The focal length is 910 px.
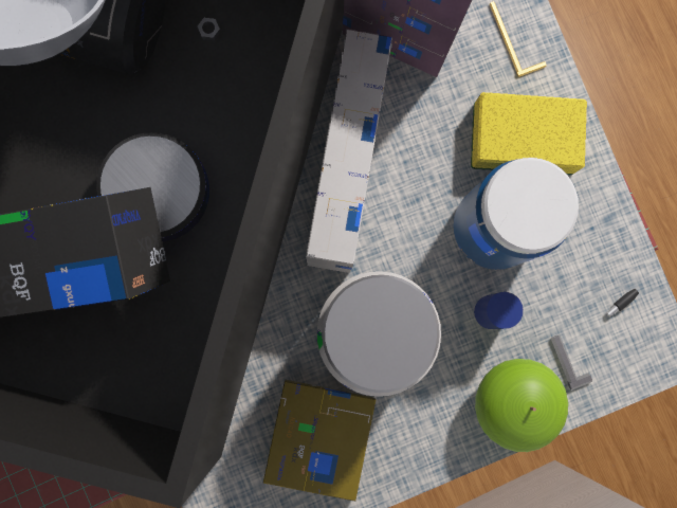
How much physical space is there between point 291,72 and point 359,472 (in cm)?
33.2

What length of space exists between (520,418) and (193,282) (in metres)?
0.283

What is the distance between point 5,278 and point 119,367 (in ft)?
0.431

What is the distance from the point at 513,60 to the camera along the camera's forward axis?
2.514 ft

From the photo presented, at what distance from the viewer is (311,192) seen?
756 mm

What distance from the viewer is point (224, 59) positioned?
2.498ft

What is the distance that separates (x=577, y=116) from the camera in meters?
0.731

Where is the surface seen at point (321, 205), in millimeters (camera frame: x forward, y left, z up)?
(668, 13, 35)

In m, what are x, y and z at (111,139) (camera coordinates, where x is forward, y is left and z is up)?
(0.753, 0.187, 0.095)

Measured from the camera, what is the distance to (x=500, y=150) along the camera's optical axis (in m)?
0.727

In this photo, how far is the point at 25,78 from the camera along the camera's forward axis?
2.482 ft

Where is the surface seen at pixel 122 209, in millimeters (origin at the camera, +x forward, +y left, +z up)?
(632, 150, 31)

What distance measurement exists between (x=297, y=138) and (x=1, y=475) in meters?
0.368

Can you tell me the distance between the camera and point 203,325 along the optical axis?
74.1 centimetres

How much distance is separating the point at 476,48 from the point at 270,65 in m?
0.176

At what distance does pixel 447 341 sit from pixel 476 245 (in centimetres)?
10.3

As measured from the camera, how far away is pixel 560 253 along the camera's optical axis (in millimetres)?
756

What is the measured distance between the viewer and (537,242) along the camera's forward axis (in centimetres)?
62.1
